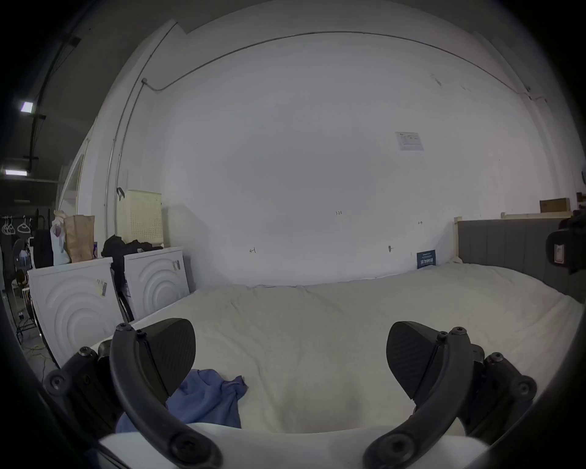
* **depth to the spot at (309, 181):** 1.173 meters
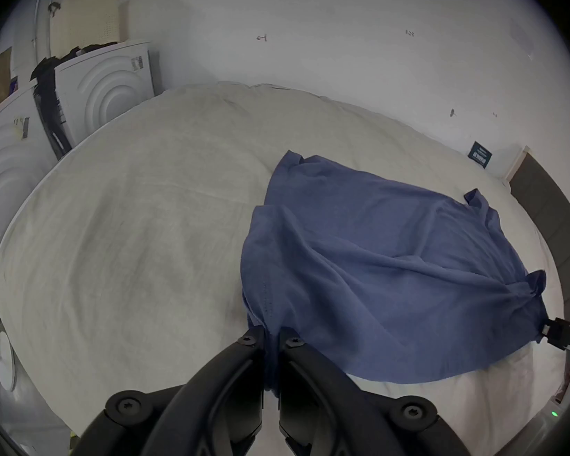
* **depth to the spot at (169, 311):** 0.153 meters
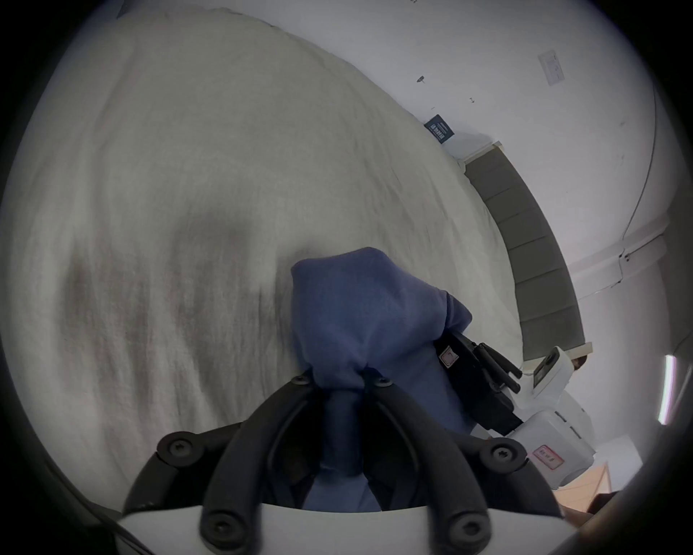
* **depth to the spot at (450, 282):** 0.298 meters
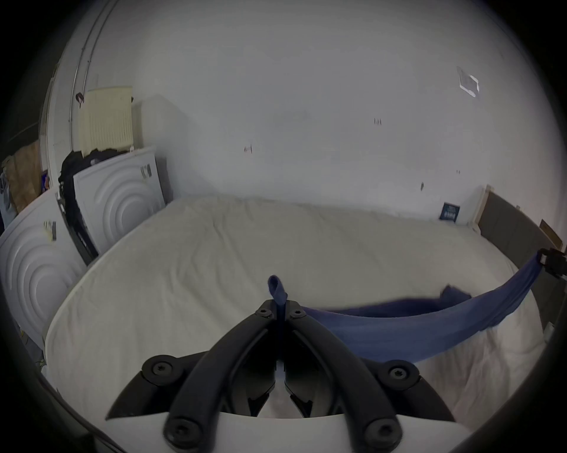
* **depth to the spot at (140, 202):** 0.732 meters
